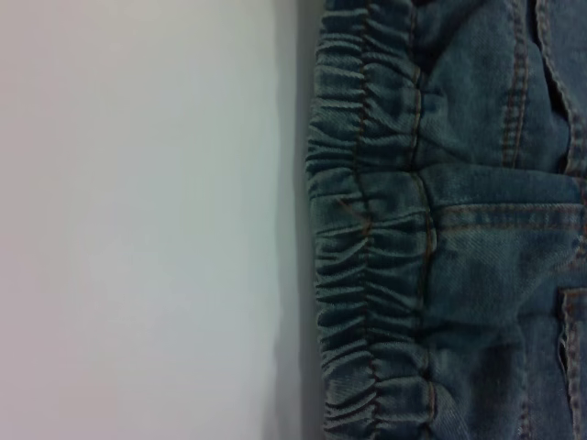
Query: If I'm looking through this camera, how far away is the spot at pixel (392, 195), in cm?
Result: 20.9 cm.
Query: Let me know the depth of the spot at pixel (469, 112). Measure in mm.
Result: 232 mm.
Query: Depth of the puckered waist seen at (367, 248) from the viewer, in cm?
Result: 20.4 cm.
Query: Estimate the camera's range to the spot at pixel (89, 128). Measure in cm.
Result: 16.9 cm.
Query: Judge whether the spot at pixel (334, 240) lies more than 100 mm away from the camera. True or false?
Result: True.
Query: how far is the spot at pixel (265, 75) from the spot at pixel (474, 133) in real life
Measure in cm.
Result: 9.3 cm.
